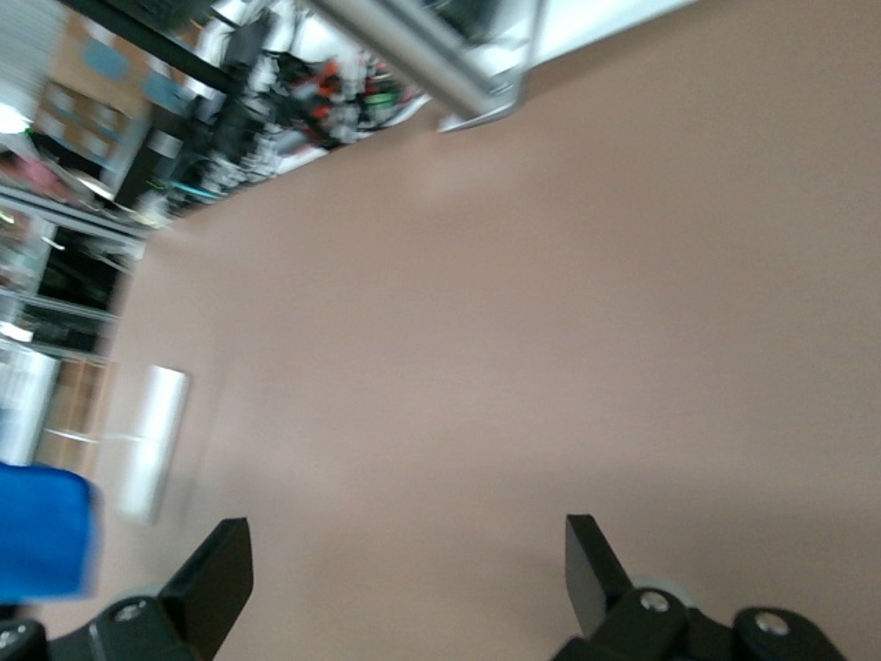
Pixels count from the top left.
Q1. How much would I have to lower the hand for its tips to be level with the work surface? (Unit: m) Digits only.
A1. 0.181

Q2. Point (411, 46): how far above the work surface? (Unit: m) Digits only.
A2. 0.100

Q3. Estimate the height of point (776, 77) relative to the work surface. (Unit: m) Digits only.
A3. 0.000

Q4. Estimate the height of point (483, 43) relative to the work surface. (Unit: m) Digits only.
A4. 0.020

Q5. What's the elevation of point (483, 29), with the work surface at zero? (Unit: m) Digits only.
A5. 0.024

